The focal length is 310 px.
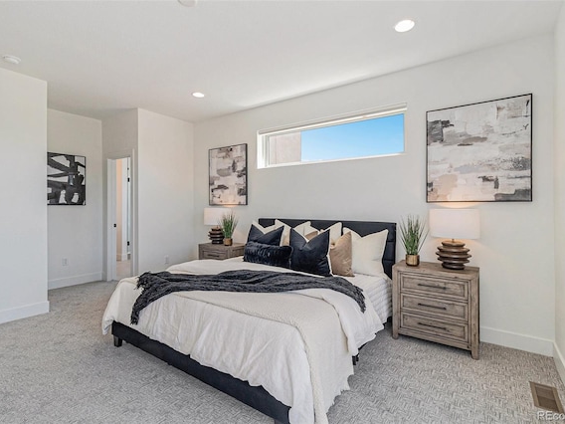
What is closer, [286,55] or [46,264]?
[286,55]

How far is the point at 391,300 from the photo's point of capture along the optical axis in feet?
10.2

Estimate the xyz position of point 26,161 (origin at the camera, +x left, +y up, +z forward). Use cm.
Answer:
(299, 59, 362)

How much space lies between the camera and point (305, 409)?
5.20 ft

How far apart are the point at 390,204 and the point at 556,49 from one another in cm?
187

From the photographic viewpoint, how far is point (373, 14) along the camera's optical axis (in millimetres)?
2394

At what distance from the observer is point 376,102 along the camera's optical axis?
356 centimetres

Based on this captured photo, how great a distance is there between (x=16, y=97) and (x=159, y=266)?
2841mm

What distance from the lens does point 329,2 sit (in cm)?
226

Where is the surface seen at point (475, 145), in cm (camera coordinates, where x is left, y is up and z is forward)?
(-183, 63, 292)

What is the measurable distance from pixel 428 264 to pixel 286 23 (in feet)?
8.32

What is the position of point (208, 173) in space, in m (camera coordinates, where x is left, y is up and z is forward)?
(1.28, 0.66, 5.34)

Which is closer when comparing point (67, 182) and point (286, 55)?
point (286, 55)

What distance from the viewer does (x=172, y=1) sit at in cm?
225

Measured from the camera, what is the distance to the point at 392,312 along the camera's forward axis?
306cm

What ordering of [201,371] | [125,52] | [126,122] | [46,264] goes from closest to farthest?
[201,371] < [125,52] < [46,264] < [126,122]

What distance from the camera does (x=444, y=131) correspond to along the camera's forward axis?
309 centimetres

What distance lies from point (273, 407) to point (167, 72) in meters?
3.37

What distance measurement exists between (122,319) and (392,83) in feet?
11.8

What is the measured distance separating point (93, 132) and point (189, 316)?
454 centimetres

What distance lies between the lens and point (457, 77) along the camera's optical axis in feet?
10.0

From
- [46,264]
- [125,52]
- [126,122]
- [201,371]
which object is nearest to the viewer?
[201,371]

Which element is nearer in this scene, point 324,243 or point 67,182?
point 324,243
